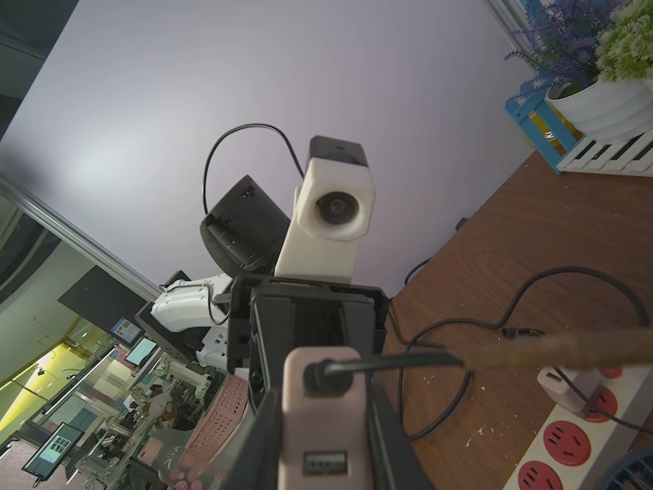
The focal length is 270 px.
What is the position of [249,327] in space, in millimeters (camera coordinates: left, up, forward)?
(43, -43, 152)

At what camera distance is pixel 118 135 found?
23.81 inches

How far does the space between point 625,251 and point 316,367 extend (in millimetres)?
465

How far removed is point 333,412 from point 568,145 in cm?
65.1

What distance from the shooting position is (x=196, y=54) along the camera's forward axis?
0.572 metres

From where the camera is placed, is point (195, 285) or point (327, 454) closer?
point (327, 454)

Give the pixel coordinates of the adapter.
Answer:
(324, 407)

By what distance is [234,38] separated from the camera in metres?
0.569

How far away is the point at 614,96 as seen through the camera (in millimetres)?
406

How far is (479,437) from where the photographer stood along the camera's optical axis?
0.349m

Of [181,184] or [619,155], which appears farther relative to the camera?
[181,184]

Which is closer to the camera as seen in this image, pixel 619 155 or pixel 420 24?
pixel 619 155

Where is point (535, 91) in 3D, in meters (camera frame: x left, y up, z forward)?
(-0.360, 0.248, 0.493)

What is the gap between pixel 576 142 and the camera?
509 millimetres

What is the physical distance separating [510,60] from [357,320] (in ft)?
2.408

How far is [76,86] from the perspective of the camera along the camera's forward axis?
57.3cm

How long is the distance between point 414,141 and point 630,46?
13.64 inches

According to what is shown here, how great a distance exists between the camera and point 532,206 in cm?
52.1

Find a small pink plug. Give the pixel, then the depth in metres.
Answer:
(562, 386), 0.261 metres
